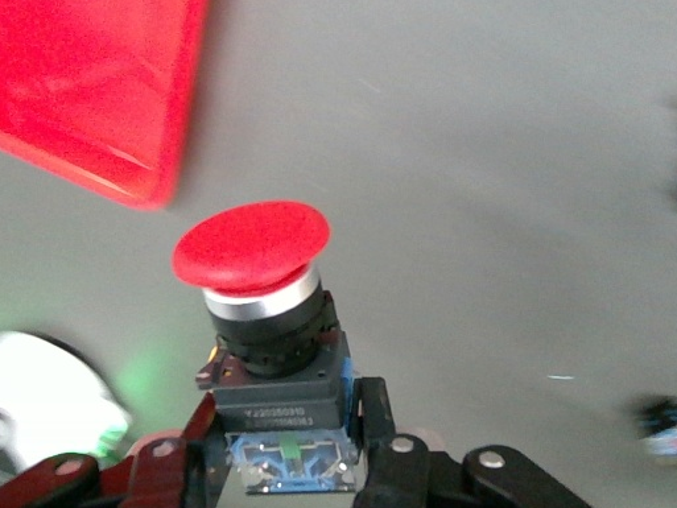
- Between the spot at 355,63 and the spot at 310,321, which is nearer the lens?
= spot at 310,321
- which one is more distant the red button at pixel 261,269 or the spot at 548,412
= spot at 548,412
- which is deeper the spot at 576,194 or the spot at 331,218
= spot at 331,218
